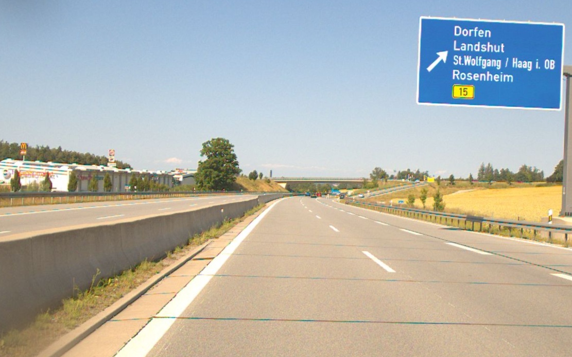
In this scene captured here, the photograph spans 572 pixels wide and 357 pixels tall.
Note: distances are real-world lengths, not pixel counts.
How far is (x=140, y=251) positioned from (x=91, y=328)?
7.05 m

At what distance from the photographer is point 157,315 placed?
10.2 m

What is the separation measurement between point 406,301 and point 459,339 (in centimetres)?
310

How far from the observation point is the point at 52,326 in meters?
8.93

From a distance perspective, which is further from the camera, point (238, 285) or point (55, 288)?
point (238, 285)

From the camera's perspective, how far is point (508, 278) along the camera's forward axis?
15.9 m

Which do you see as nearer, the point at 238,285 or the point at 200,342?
the point at 200,342

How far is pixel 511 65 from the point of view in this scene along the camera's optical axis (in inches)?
1554

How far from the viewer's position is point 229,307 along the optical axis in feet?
35.9

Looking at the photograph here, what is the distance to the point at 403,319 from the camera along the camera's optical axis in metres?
10.1

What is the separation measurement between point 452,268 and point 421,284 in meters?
3.77

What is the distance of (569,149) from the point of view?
130 ft

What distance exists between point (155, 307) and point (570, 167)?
32511mm

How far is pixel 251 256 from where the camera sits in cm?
1949

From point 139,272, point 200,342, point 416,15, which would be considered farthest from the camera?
point 416,15

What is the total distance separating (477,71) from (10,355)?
34595 mm

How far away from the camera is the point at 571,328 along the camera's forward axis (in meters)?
9.69

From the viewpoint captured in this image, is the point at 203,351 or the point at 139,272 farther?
the point at 139,272

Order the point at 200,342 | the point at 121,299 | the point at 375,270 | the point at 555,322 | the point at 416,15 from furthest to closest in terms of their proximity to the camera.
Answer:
the point at 416,15, the point at 375,270, the point at 121,299, the point at 555,322, the point at 200,342

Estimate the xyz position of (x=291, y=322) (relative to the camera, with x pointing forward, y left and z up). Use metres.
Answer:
(9.89, -0.07, -1.63)

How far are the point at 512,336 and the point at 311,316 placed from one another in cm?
246

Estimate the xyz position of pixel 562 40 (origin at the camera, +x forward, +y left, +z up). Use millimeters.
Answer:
(39469, -13293, 6311)

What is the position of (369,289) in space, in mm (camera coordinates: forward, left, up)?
(13187, -1327, -1695)
